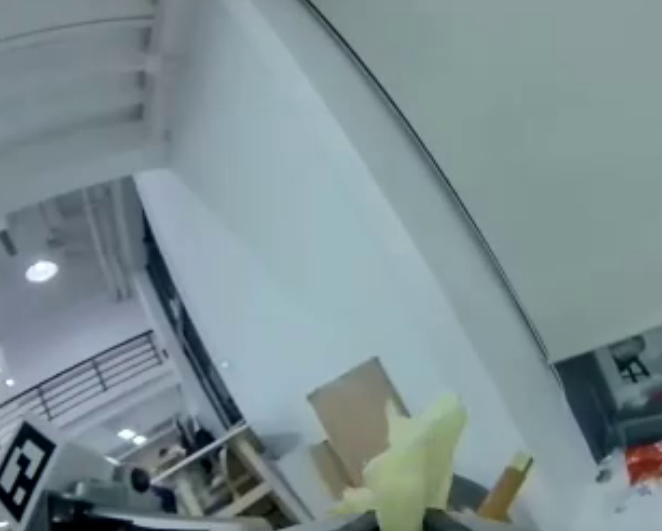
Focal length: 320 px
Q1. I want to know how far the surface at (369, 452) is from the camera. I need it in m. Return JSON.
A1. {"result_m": 1.04}

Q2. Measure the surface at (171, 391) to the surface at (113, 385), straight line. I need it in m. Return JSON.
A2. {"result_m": 1.20}

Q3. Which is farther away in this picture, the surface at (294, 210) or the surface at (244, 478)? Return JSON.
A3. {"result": "surface at (244, 478)"}

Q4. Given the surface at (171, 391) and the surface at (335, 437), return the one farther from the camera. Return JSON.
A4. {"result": "surface at (171, 391)"}

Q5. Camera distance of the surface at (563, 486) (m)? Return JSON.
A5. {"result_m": 0.52}

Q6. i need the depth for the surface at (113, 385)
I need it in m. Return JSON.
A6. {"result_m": 5.95}

